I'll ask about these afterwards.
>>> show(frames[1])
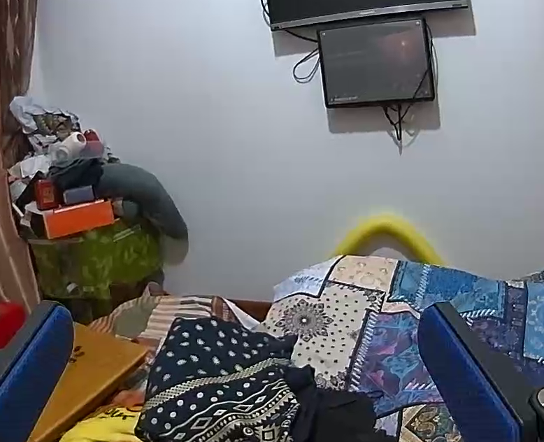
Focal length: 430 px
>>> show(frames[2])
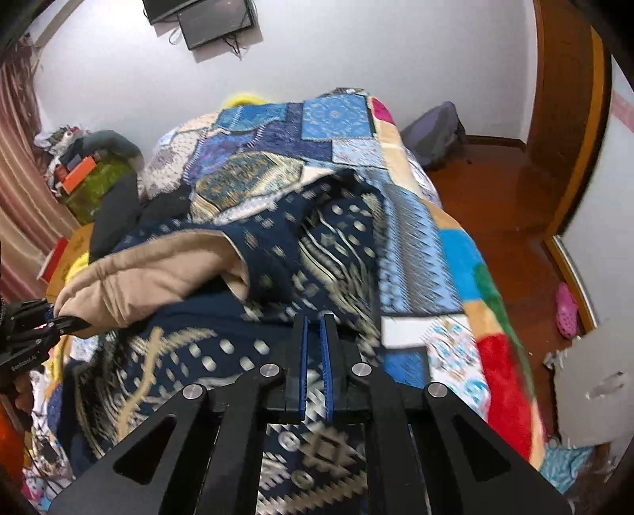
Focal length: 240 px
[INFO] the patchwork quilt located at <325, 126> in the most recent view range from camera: 61cm
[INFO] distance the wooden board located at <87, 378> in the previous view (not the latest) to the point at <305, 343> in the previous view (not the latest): 48cm
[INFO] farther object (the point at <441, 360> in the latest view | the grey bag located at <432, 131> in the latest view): The grey bag located at <432, 131> in the latest view
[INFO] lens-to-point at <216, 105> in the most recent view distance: 120cm
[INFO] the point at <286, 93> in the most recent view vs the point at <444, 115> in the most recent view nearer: The point at <444, 115> in the most recent view
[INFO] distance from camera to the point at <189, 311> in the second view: 19cm
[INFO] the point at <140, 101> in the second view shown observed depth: 105cm
